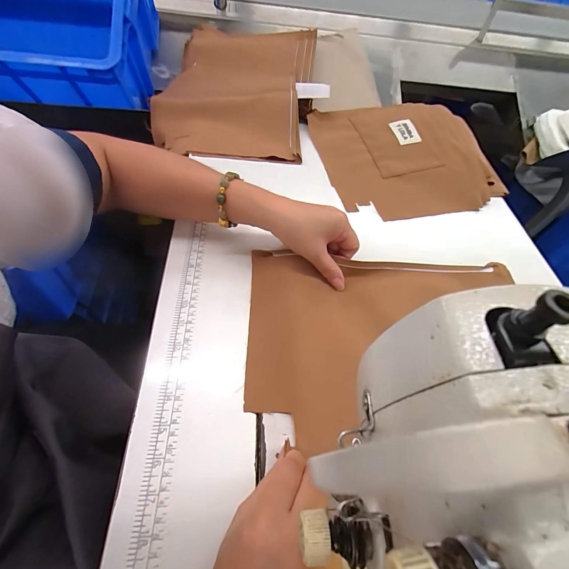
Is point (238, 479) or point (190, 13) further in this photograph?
point (190, 13)

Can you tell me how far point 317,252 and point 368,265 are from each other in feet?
0.251

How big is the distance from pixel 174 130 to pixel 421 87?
68.5cm

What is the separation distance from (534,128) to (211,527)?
3.522 feet

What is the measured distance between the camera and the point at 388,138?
52.5 cm

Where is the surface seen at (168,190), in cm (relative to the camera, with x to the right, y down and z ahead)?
(-13.7, -11.0, 34.6)

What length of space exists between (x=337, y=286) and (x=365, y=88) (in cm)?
69.3

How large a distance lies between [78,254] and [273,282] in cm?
57.7

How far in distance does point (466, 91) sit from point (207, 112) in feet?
2.364

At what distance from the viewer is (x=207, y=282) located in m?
0.353

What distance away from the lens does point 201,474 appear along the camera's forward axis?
247mm

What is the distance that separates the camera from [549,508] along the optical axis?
0.069 metres

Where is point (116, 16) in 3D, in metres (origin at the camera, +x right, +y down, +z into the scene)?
(-0.266, -0.422, 0.462)

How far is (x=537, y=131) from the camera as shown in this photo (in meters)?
0.760

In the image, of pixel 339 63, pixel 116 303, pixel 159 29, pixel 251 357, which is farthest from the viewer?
pixel 116 303

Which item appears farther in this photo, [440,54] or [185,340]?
[440,54]

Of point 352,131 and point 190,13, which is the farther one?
point 190,13

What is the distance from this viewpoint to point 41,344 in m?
0.399

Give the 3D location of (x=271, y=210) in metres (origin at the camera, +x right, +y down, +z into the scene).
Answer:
(-0.015, -0.082, 0.325)

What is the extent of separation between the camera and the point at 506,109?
2.685 feet

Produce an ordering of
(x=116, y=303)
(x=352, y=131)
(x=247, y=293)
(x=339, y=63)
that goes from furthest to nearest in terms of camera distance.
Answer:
(x=116, y=303), (x=339, y=63), (x=352, y=131), (x=247, y=293)

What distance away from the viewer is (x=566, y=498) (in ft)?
0.226

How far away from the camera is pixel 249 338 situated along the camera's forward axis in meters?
0.319
